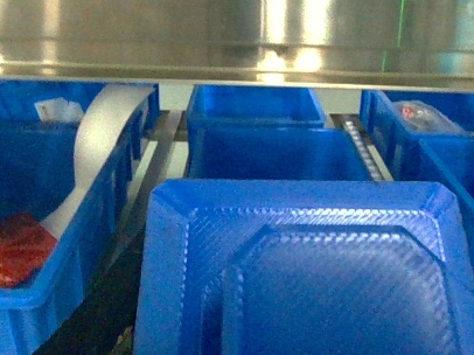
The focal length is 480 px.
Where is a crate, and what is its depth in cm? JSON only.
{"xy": [357, 293], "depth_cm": 6.2}
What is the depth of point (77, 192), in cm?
97.3
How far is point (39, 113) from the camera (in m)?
1.00
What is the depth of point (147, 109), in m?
1.24
